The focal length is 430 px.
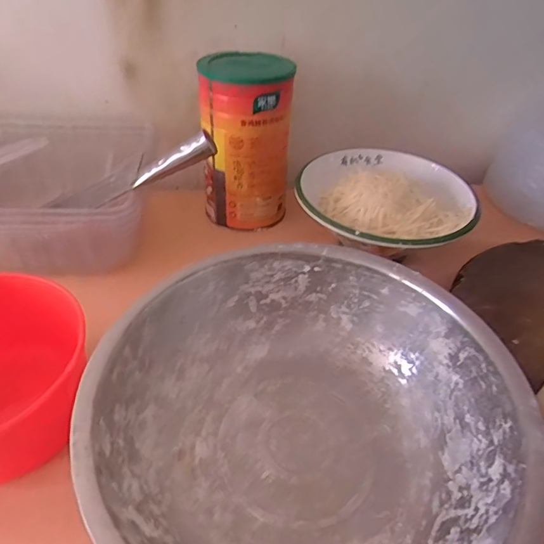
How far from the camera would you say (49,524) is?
1.152 feet

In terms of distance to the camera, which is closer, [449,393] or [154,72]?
[449,393]

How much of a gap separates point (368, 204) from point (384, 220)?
0.030 meters

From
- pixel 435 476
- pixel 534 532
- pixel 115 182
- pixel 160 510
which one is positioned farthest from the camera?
pixel 115 182

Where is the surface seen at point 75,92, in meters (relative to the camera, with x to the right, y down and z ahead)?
(-0.300, -0.275, 0.660)

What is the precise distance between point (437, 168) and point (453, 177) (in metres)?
0.027

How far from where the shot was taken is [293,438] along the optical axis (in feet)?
1.341

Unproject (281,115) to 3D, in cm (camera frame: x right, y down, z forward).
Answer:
(1.3, -20.4, 56.1)

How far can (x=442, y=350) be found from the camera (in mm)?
418

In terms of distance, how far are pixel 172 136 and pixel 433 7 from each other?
0.430 m

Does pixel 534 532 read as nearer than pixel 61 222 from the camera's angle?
Yes

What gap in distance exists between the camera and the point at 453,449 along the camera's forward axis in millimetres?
381

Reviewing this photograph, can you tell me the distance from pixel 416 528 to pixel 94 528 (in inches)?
9.74

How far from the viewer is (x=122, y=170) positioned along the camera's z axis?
0.558m

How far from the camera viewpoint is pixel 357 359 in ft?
1.559

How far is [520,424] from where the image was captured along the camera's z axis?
32.3cm

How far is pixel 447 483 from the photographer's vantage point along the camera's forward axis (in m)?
0.368

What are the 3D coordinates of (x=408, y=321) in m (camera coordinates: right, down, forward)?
(0.141, 0.051, 0.444)

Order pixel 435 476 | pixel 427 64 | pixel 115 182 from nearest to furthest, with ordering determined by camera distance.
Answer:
pixel 435 476 < pixel 115 182 < pixel 427 64

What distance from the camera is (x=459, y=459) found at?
0.371 meters

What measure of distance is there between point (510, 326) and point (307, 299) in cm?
22.4

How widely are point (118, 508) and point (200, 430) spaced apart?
0.129 meters

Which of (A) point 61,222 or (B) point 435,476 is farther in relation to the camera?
(A) point 61,222
